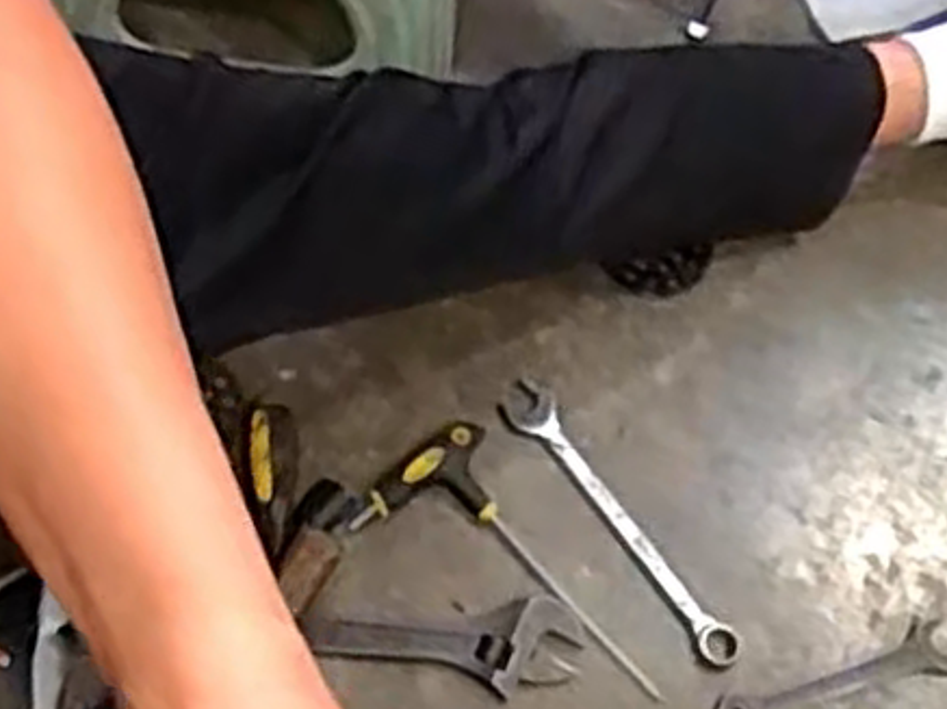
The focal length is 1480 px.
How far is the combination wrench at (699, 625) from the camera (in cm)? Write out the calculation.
Edges: (512, 390), (735, 664)
True size across the view ≈ 21.6 cm
Size in pixels = √((735 − 512)² + (664 − 390)²) = 353 px
Distance = focal length × true size ÷ size in pixels = 1480 × 21.6 ÷ 353 = 90.6 cm
